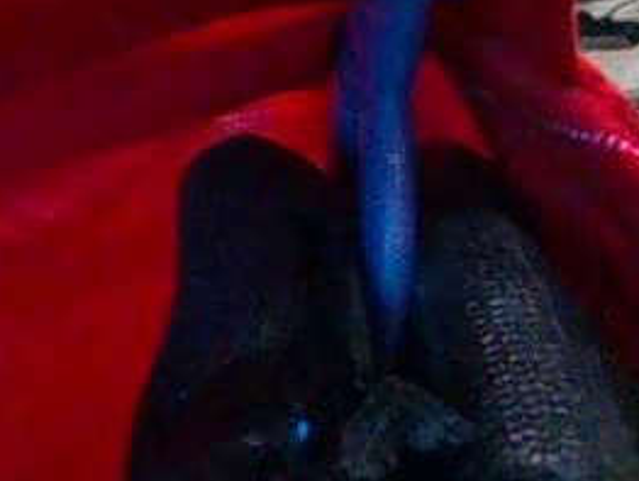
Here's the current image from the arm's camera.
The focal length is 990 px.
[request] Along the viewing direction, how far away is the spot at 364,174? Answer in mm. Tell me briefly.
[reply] 75 mm.
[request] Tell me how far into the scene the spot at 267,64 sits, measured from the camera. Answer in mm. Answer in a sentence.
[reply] The spot at 267,64 sits about 103 mm away.
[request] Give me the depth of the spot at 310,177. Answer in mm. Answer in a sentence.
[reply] I'd say 75 mm.
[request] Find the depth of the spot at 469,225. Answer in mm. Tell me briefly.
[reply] About 72 mm.
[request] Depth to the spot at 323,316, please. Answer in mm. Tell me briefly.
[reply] Roughly 66 mm from the viewpoint.
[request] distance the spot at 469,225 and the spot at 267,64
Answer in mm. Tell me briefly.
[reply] Roughly 39 mm in a straight line.
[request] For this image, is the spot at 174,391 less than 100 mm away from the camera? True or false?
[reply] true
